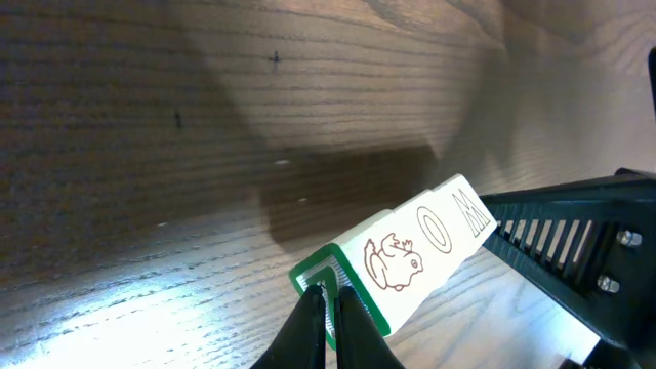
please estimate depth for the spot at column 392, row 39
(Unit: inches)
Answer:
5.7 inches from the camera.
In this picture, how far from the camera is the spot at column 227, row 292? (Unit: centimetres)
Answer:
Around 11.8 centimetres.
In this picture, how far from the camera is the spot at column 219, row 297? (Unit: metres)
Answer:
It's roughly 0.116 metres from the lens.
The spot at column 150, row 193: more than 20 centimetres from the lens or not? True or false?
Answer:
False
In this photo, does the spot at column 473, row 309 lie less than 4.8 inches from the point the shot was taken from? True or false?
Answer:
False
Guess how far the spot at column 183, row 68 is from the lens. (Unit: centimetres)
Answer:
The camera is 9.6 centimetres from the spot at column 183, row 68.
